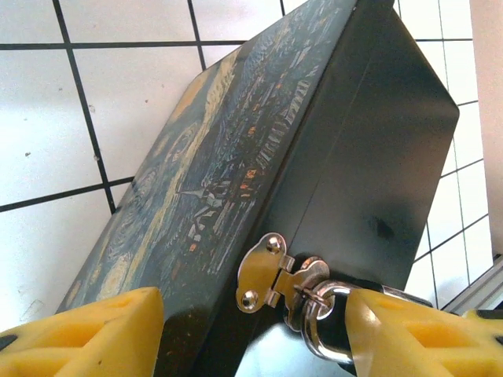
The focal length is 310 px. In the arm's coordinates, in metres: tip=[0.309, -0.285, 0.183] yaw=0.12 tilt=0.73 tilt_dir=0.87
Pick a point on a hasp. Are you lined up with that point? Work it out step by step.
Hasp: pixel (271, 271)
Going straight down, the gripper lands at: (254, 303)
Error right in the picture ~ 0.001 m
Error up in the picture ~ 0.011 m
Picture right, in the arm's axes = (cos(yaw), sin(yaw)) = (cos(0.12), sin(0.12)) = (0.993, 0.120)
Picture up, in the arm's axes = (-sin(yaw), cos(yaw)) = (-0.120, 0.993)
Move = error right * picture right + error up * picture up = 0.001 * (0.993, 0.120) + 0.011 * (-0.120, 0.993) = (0.000, 0.011) m
Goal = tip + move = (0.309, -0.285) + (0.000, 0.011) = (0.309, -0.274) m
Length of the move = sqrt(0.000**2 + 0.011**2) = 0.011 m
Lined up (within 0.02 m)? 0.011 < 0.02, so yes
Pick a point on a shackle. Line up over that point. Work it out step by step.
Shackle: pixel (314, 330)
Going straight down, the gripper lands at: (254, 303)
Error right in the picture ~ 0.014 m
Error up in the picture ~ -0.008 m
Picture right, in the arm's axes = (cos(yaw), sin(yaw)) = (cos(0.12), sin(0.12)) = (0.993, 0.120)
Picture up, in the arm's axes = (-sin(yaw), cos(yaw)) = (-0.120, 0.993)
Move = error right * picture right + error up * picture up = 0.014 * (0.993, 0.120) + (-0.008) * (-0.120, 0.993) = (0.015, -0.006) m
Goal = tip + move = (0.309, -0.285) + (0.015, -0.006) = (0.324, -0.291) m
Length of the move = sqrt(0.015**2 + (-0.006)**2) = 0.016 m
Lined up before the move (within 0.02 m)? 0.016 < 0.02, so yes
